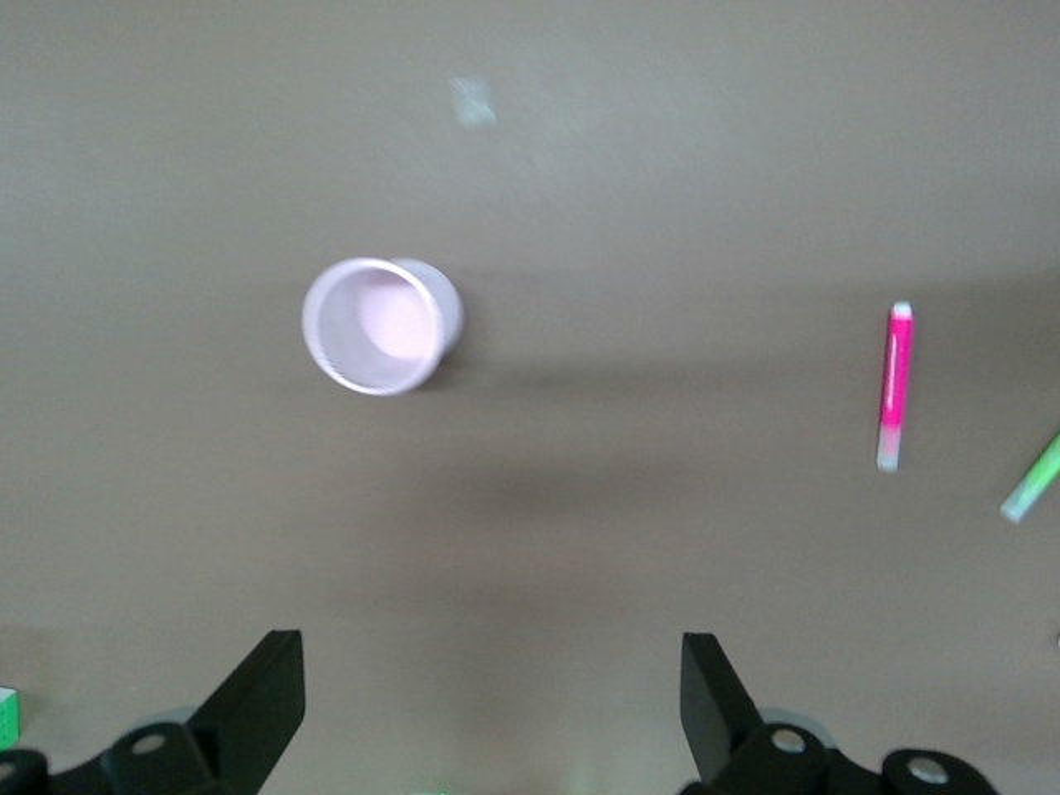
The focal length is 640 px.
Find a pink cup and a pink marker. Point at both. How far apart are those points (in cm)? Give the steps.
Pink cup: at (380, 327), depth ≈ 50.6 cm
Pink marker: at (896, 383), depth ≈ 49.7 cm
Difference in the image plane ≈ 40.7 cm
Depth difference = 50.6 - 49.7 = 0.9 cm
Straight-line distance = √(difference in the image plane² + depth difference²) = √(40.7² + 0.9²) = 40.7 cm
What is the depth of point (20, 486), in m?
0.567
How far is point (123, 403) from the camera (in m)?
0.539
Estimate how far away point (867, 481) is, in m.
0.526
